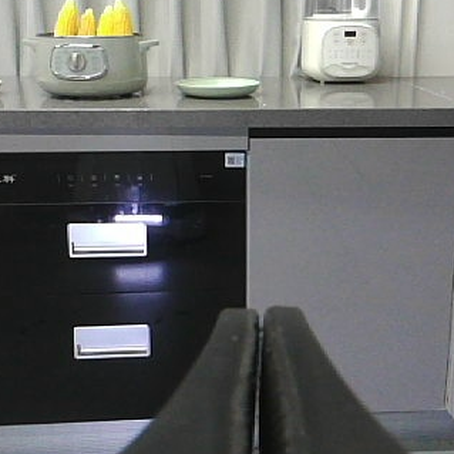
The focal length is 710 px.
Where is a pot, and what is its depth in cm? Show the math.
Position in the image: (74, 64)
Endpoints: (33, 65), (145, 67)
Apparent size = sqrt((145 - 33)^2 + (67 - 65)^2) = 112 px
True size: about 23.9 cm
Depth = focal length * true size / apparent size = 710 * 23.9 / 112 = 151.5 cm
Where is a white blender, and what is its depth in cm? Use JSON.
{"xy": [340, 27], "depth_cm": 181.7}
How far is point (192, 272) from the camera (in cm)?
152.7
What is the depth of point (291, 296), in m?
1.552
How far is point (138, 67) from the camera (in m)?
1.563
